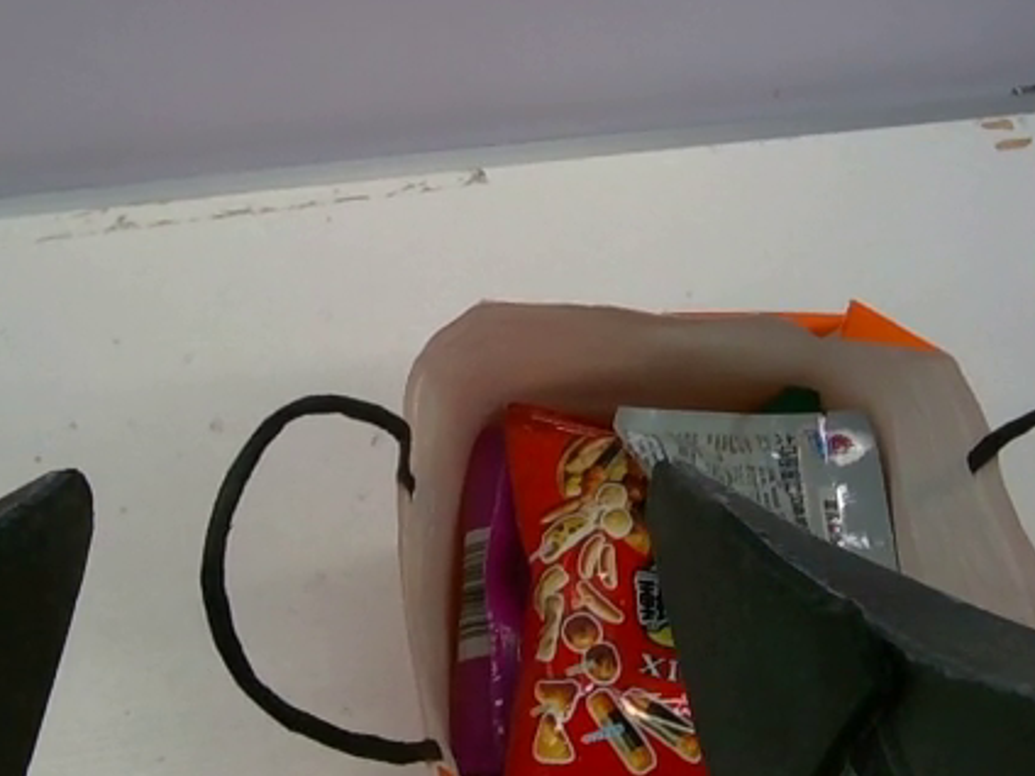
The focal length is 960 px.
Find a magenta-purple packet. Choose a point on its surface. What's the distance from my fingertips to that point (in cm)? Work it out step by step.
Where the fingertips would meet: at (370, 482), depth ~ 14.8 cm
Magenta-purple packet: at (486, 669), depth ~ 31.3 cm
Forward = object depth - fingertip depth = 31.3 - 14.8 = 16.5 cm
Right of the fingertips ~ 2.9 cm
Down from the fingertips ~ 8.9 cm
Total distance = sqrt(forward**2 + right**2 + down**2) = sqrt(16.5**2 + 2.9**2 + 8.9**2) = 19.0 cm
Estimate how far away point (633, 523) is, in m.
0.315
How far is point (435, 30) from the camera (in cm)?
56.4
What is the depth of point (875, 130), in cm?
68.7
